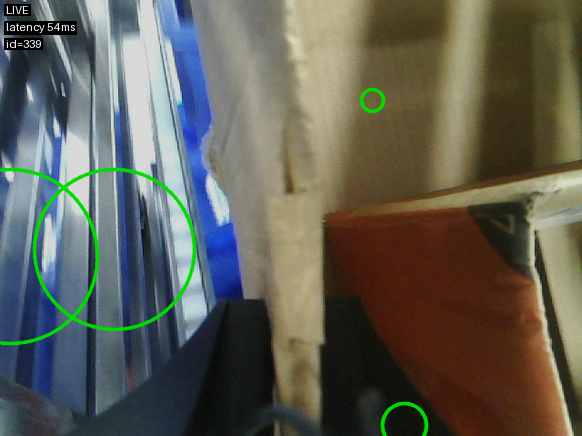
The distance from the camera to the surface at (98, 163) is 50.5 cm.
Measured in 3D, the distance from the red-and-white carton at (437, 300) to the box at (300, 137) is 8.6 cm.
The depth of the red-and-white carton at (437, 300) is 13.6 cm.
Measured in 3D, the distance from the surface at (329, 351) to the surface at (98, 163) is 47.9 cm.
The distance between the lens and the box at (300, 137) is 7.5 cm.
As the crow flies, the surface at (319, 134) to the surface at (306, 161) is 20.4 cm.
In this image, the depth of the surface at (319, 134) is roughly 27.6 cm.
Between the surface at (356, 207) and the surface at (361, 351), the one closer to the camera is the surface at (361, 351).
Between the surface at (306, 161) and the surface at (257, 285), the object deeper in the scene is the surface at (257, 285).
